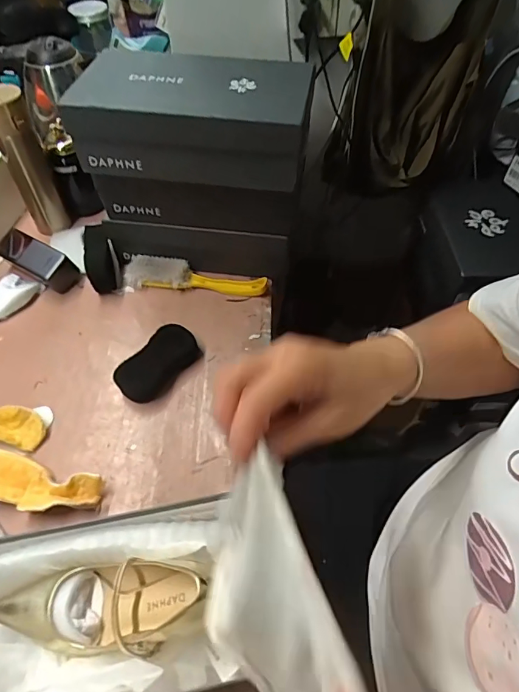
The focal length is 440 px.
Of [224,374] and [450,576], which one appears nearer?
[224,374]

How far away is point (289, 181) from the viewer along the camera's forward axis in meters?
0.557

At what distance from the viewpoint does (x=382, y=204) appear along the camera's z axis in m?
1.053

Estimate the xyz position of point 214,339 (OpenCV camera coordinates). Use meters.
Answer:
(-0.069, -0.011, 0.669)

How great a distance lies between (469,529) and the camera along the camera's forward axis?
0.957ft

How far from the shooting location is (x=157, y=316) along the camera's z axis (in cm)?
70.7

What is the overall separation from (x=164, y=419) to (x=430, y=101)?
79.8cm

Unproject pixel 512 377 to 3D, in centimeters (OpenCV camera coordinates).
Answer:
(21.8, 2.8, 38.0)

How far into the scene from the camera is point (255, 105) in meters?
0.572

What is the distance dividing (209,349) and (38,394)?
24.7 centimetres

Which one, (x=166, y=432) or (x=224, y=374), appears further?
(x=166, y=432)

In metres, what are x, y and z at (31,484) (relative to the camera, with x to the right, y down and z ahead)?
(-0.271, 0.164, 0.524)

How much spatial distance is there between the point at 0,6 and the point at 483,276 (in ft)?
3.550

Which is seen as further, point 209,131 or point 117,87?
point 117,87

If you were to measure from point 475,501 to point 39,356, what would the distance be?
597 millimetres

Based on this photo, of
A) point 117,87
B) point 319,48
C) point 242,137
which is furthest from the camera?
point 319,48

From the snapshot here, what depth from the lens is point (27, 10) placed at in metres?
0.853

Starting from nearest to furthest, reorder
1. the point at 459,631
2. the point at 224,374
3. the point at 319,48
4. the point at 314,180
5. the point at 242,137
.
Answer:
1. the point at 224,374
2. the point at 459,631
3. the point at 242,137
4. the point at 319,48
5. the point at 314,180

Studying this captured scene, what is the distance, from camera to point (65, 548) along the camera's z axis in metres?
0.424

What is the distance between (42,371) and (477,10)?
3.031ft

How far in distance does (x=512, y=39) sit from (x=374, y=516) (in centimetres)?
92.3

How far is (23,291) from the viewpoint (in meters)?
0.702

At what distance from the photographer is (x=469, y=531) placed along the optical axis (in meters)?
0.293
